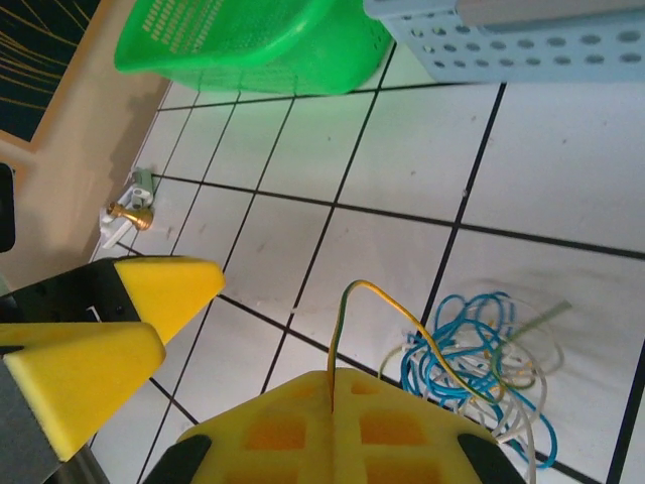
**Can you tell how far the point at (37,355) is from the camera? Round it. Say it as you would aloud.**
Eleven centimetres.

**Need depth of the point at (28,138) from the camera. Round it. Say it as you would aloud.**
Fifty-five centimetres.

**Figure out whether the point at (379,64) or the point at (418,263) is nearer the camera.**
The point at (418,263).

